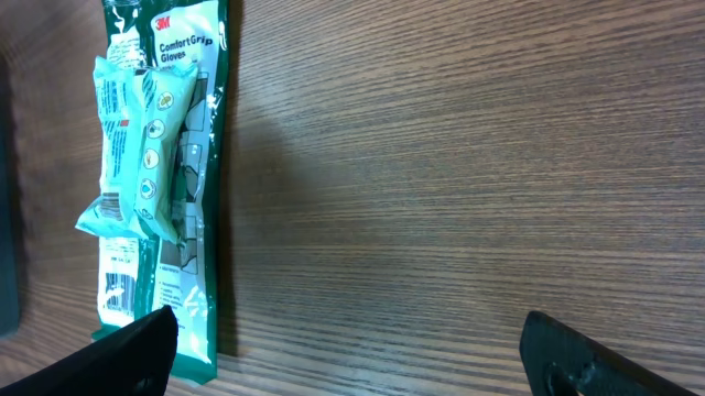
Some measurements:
Q: Is the gripper to the left or right of the package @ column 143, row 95 in the image?
A: right
Q: In the displayed image, does the package lie down or up relative to the green packet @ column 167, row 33?
A: down
Q: The green packet: move left or right to align with the gripper?
A: right
Q: So if the arm pushes the gripper 9cm forward, do the fingertips end up past the green packet or not? Yes or no?
A: no
